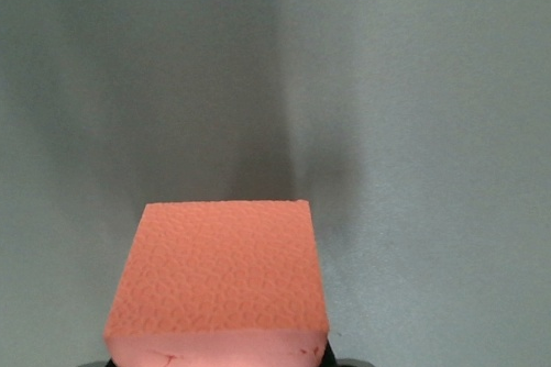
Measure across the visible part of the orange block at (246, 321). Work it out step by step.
Physical size ≈ 5.9 cm
Edge pixels: (107, 321), (327, 321)
Apparent size = 327 - 107 = 220 px
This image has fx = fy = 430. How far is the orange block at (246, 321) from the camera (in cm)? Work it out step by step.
Depth = focal length * physical size / apparent size = 430 * 5.9 / 220 = 11.5 cm
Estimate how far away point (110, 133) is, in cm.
17.9
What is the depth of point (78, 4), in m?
0.168
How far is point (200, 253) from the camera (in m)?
0.136
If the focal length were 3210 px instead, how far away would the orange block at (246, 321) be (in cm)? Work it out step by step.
Depth = focal length * physical size / apparent size = 3210 * 5.9 / 220 = 86.1 cm
